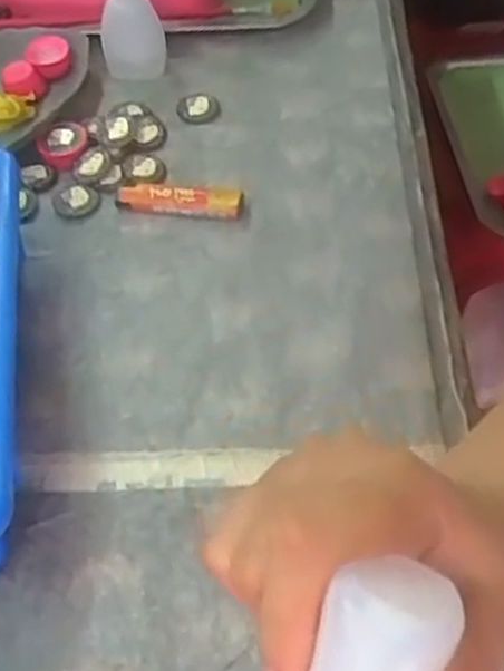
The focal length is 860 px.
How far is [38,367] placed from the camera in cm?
46.3

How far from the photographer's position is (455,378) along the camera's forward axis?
1.504 feet

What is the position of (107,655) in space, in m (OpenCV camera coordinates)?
(-0.060, 0.132, 0.371)

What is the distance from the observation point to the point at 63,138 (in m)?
0.548

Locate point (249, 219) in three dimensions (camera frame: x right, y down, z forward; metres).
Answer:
(-0.002, -0.071, 0.521)

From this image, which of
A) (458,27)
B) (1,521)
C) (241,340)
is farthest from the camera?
(458,27)

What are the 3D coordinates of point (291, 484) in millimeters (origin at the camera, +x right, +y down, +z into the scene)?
(11, 40, 244)

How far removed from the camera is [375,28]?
2.103 ft

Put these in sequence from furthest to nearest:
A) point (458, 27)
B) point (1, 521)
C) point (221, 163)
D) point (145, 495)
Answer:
point (458, 27) → point (221, 163) → point (145, 495) → point (1, 521)

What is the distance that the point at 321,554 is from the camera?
207mm

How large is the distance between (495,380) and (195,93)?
64.4cm

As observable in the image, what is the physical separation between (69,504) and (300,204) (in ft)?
0.743

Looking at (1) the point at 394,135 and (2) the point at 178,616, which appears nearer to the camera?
(2) the point at 178,616

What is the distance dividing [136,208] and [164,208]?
1.9cm

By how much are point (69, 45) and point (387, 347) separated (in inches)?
12.84

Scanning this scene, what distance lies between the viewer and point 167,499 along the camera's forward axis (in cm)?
41.4

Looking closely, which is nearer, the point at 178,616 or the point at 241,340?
the point at 178,616

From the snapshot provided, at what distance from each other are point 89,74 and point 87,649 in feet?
1.337

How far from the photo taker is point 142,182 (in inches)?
20.94

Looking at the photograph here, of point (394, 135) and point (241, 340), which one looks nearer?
point (241, 340)

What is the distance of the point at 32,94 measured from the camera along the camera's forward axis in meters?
0.587

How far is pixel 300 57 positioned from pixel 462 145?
1.626 feet

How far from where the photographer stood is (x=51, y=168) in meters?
0.555
